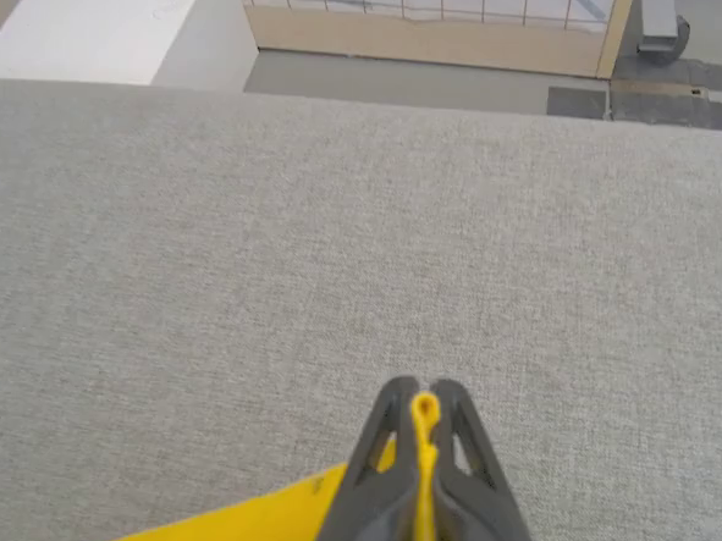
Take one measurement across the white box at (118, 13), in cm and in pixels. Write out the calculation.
Real size ≈ 26.3 cm
Edges: (15, 7), (247, 21)
Size in pixels = √((247 − 15)² + (21 − 7)²) = 232 px
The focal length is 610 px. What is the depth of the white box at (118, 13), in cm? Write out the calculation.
Depth = focal length × real size ÷ size in pixels = 610 × 26.3 ÷ 232 = 69.2 cm
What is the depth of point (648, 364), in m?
0.21
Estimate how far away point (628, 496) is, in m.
0.19
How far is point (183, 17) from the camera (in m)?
0.65
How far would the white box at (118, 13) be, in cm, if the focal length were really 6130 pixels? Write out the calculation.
Depth = focal length × real size ÷ size in pixels = 6130 × 26.3 ÷ 232 = 694.9 cm
